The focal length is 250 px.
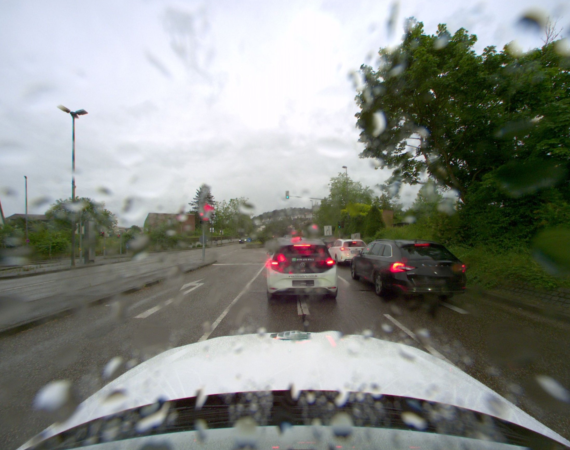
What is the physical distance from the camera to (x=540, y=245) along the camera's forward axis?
751 centimetres

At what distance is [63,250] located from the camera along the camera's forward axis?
109 ft

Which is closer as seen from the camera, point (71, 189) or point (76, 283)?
point (76, 283)

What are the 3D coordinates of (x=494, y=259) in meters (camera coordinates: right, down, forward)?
(6.25, 1.03, 7.42)

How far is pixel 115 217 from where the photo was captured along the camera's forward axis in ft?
243

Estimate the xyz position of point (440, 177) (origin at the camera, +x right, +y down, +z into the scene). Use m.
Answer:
(7.24, -2.18, 11.73)

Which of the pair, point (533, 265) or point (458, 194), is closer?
point (533, 265)

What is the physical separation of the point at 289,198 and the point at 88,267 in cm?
1965

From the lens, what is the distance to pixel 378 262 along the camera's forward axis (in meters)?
6.33

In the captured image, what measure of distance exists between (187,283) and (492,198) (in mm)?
11119

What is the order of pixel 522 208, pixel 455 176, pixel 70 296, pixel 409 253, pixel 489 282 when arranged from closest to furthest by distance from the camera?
pixel 409 253, pixel 70 296, pixel 489 282, pixel 522 208, pixel 455 176

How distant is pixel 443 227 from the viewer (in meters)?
10.6

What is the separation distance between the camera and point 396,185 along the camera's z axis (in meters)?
15.3

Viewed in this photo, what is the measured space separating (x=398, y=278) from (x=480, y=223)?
5793mm

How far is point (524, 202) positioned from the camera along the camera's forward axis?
812 cm

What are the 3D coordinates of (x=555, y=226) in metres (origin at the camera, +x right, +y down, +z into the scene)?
(7.52, 0.04, 6.93)

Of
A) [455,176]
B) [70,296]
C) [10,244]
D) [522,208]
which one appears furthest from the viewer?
[10,244]

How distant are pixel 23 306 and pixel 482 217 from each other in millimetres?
13359

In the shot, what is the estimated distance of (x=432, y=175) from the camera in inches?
520

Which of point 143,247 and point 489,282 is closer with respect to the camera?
point 489,282

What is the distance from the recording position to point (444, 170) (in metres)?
11.1

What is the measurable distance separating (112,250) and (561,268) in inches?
1717

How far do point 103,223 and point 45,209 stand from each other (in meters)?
12.5
